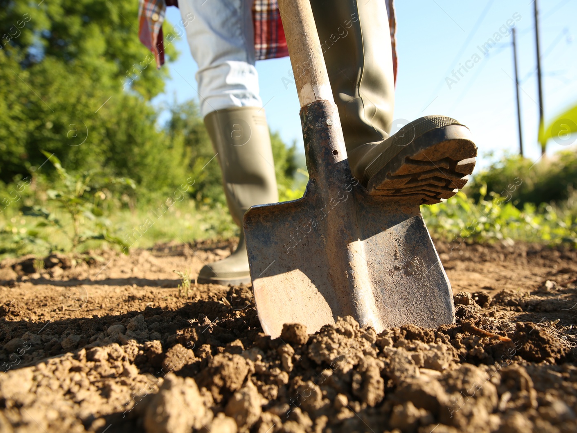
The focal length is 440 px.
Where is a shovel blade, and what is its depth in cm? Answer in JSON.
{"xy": [341, 248], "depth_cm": 51.5}
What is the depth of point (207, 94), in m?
0.77
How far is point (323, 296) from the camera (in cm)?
50.8
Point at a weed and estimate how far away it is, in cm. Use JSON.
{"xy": [78, 205], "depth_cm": 98.6}
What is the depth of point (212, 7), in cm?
74.7
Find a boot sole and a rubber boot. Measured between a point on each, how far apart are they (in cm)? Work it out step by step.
Boot sole: pixel (424, 162), depth ≈ 48.1 cm
Rubber boot: pixel (240, 179), depth ≈ 77.7 cm
Gap across the image ≈ 25.5 cm
Depth gap = 77.7 - 48.1 = 29.6 cm
Straight-line distance = sqrt(gap across the image^2 + depth gap^2) = sqrt(25.5^2 + 29.6^2) = 39.1 cm
